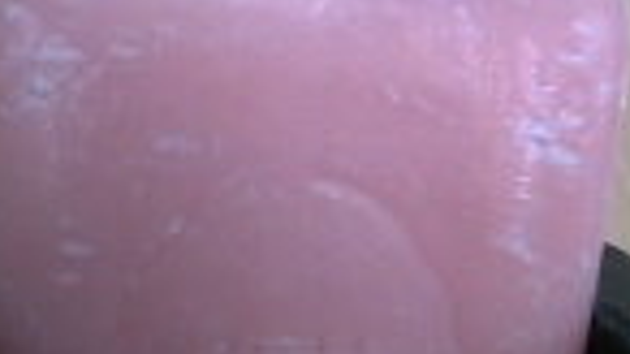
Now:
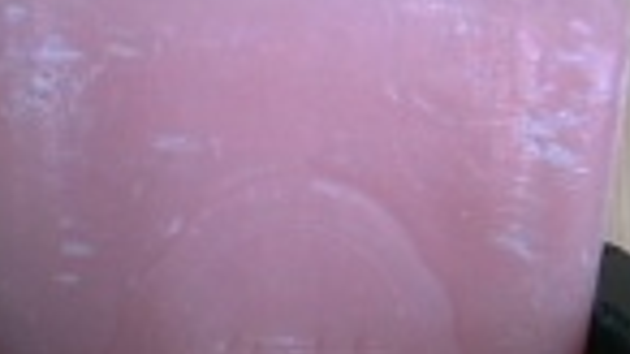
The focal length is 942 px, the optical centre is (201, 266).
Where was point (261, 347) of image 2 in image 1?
moved
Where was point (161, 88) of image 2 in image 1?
moved
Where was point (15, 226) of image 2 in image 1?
moved
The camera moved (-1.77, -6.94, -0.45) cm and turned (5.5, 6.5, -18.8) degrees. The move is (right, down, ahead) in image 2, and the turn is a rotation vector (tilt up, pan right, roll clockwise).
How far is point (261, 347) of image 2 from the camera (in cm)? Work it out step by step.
In image 1: it moved, so can't triangulate
Depth by eye ≈ 7.1 cm
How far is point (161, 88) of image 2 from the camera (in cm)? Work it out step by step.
In image 1: it moved, so can't triangulate
Depth by eye ≈ 6.6 cm
